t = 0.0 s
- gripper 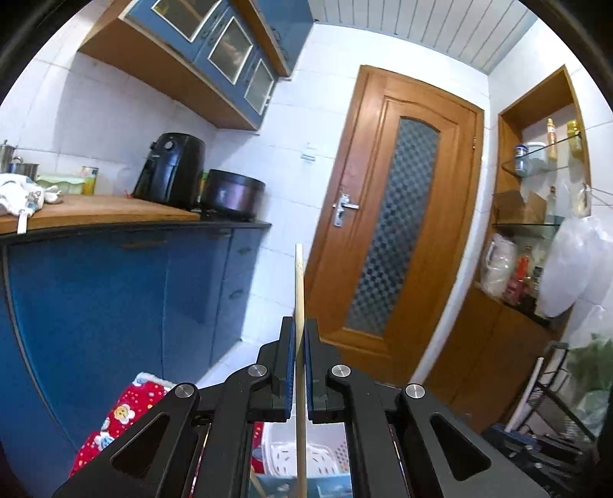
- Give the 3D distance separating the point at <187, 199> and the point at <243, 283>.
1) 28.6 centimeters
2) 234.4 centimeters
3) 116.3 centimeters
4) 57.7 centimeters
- 4)
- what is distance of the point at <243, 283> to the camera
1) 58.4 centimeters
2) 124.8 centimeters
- 2)
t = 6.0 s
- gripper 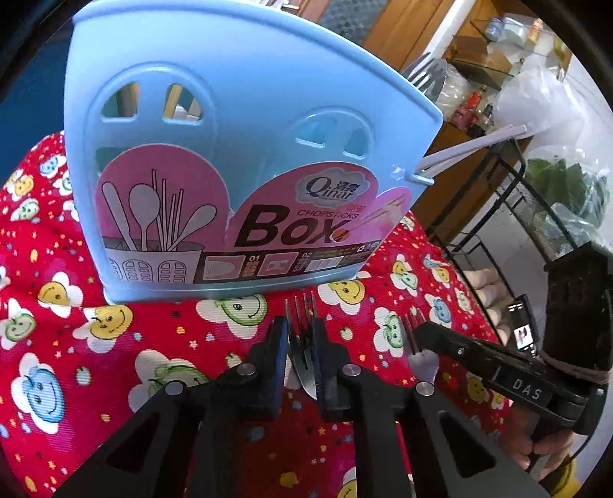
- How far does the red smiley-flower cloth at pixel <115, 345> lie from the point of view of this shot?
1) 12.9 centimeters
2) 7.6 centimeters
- 2)
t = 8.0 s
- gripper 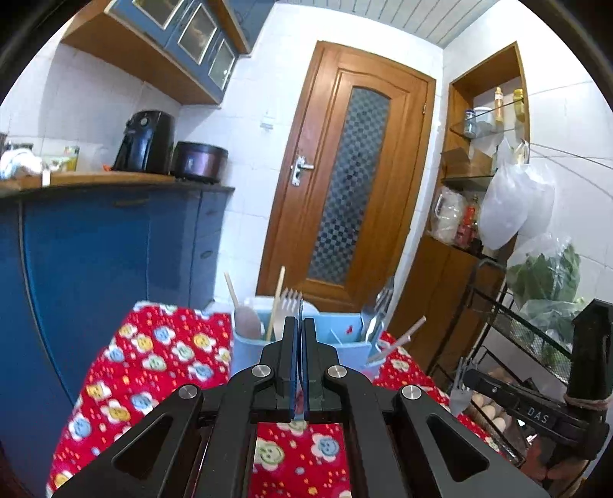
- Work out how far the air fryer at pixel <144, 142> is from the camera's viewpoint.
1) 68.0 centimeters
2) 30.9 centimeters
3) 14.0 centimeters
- 1)
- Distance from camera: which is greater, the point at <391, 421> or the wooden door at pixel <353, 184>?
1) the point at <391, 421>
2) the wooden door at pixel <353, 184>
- 2)
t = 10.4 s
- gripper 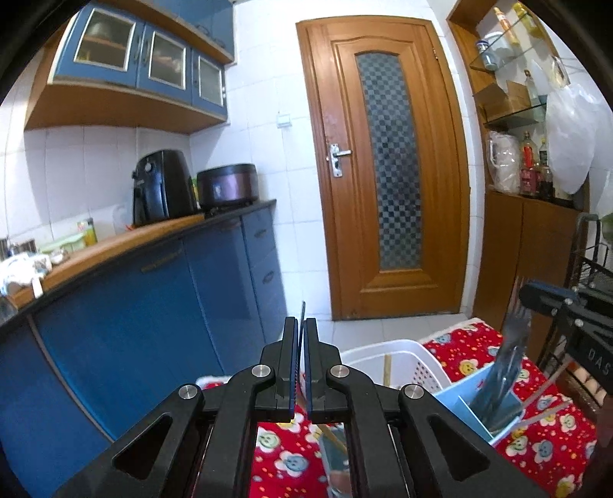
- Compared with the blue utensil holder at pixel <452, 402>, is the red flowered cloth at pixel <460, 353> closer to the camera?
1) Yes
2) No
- 2)
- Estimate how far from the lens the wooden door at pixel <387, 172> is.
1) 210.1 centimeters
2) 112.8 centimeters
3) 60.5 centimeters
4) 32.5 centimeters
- 2)
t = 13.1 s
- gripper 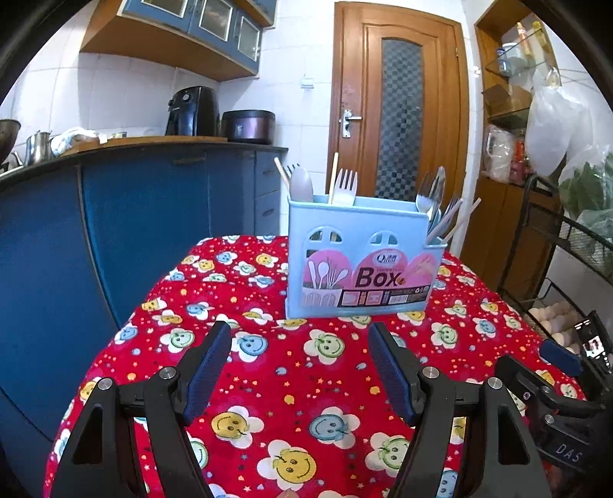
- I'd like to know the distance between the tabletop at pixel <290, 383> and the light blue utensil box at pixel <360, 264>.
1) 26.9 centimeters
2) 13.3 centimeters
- 2)
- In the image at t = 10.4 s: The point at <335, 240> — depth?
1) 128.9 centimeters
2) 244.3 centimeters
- 1)
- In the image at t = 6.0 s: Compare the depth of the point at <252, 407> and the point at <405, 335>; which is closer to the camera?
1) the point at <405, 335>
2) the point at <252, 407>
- 2)
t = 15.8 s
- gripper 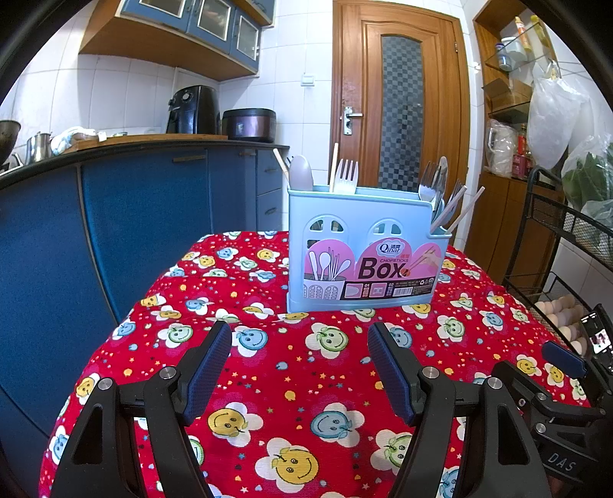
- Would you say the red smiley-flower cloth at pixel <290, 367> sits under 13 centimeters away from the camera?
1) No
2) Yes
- 1)
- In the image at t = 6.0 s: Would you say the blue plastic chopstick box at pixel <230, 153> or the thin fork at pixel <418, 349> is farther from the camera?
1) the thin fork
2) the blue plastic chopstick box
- 1)
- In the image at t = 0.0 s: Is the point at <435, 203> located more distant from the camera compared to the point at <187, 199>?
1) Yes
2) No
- 1)
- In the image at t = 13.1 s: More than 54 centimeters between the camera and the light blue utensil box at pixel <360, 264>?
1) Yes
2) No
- 2)
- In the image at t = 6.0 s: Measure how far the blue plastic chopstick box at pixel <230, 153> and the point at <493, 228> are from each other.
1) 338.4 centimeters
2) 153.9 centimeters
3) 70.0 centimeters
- 3)
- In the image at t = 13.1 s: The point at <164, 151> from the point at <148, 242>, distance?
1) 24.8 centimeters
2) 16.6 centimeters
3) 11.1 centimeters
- 1)
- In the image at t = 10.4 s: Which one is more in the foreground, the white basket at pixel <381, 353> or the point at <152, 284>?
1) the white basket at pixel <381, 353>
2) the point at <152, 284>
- 1)
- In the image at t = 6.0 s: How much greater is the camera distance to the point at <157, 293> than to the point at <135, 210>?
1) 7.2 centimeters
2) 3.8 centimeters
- 2)
